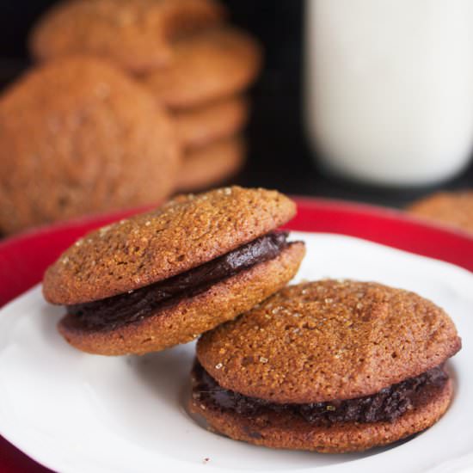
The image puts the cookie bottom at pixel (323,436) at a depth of 27.5 centimeters.
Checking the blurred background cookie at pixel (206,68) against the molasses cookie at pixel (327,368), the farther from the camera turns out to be the blurred background cookie.
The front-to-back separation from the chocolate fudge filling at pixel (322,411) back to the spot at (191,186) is 24.3 centimeters.
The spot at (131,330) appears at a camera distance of 28.9 centimeters.
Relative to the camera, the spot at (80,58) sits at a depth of 49.3 centimeters.
